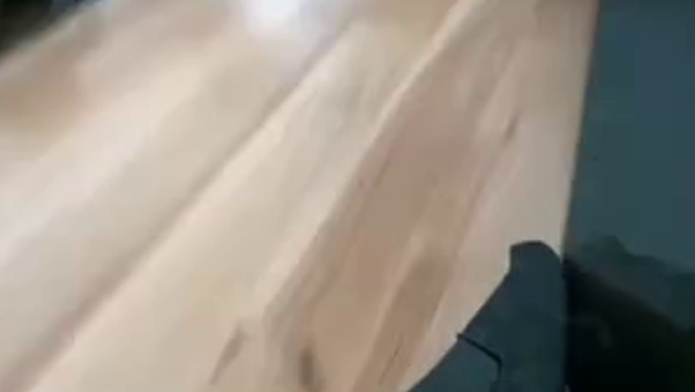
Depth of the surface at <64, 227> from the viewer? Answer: 11.4 inches.
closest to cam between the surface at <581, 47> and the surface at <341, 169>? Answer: The surface at <341, 169>.
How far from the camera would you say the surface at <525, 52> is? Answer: 14.9 inches.
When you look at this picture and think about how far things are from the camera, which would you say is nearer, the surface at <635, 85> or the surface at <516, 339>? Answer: The surface at <516, 339>.
